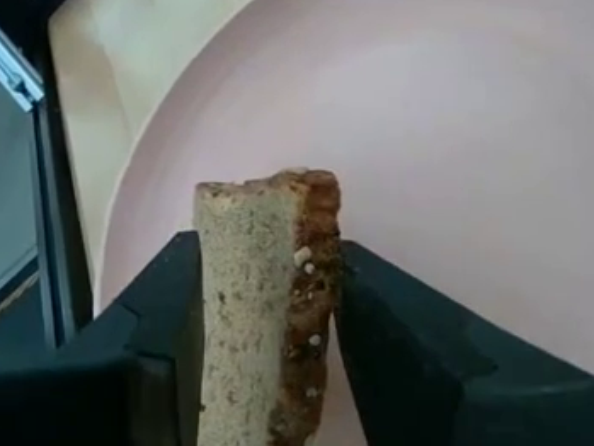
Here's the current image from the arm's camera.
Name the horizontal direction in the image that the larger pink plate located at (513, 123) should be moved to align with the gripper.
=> left
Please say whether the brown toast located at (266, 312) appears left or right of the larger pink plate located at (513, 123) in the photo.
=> left
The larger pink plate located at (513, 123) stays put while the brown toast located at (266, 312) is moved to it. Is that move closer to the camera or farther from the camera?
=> farther
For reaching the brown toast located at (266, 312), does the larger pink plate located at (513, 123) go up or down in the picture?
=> down
